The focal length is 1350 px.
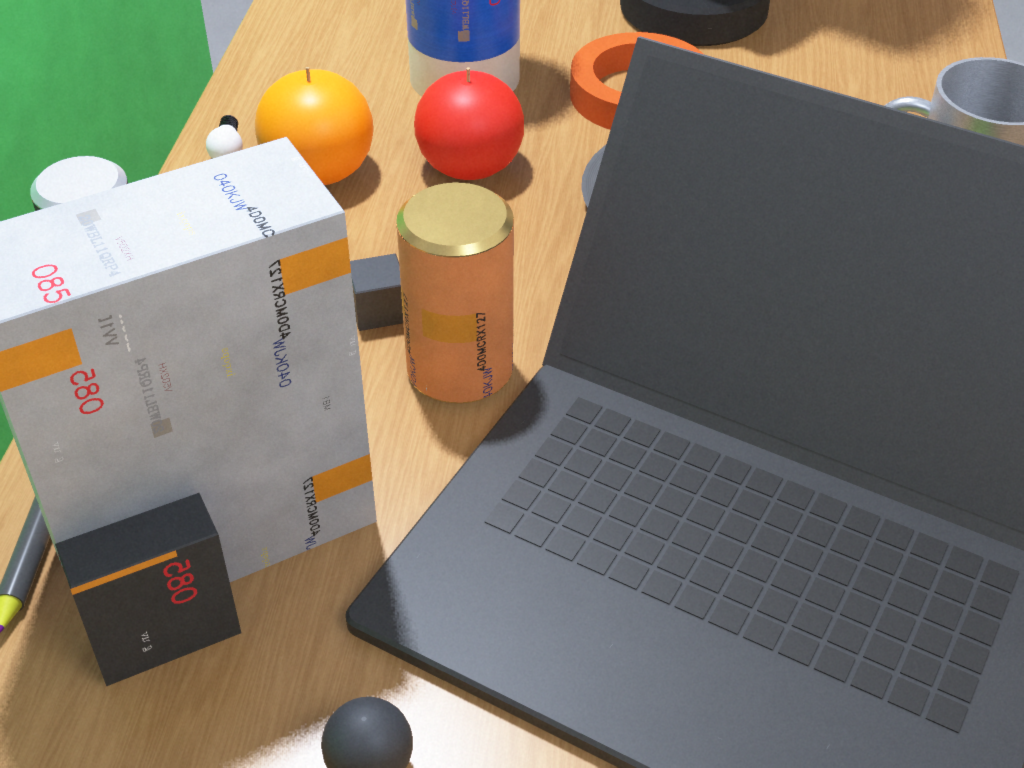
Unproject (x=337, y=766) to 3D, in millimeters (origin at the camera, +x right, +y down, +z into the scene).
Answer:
(-79, 174, 614)

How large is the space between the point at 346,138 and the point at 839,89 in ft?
1.329

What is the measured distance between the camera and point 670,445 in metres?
0.779

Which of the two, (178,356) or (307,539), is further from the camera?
(307,539)

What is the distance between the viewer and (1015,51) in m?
2.876

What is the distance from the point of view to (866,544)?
0.727 m

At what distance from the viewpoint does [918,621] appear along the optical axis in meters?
0.693

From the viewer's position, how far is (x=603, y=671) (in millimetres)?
670

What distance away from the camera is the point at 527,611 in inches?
27.41

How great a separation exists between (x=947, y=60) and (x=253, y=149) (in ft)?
2.257

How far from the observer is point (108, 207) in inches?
23.76

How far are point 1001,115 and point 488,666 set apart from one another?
52.8cm

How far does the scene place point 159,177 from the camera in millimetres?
620

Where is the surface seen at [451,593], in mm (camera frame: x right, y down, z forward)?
(-32, 109, 704)

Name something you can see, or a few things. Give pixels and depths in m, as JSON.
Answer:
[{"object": "block", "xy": [377, 291], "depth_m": 0.848}, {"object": "bulb", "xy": [224, 138], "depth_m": 0.980}]

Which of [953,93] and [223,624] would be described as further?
[953,93]

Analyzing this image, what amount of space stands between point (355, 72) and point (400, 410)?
1.268ft

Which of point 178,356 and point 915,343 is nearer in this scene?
point 178,356
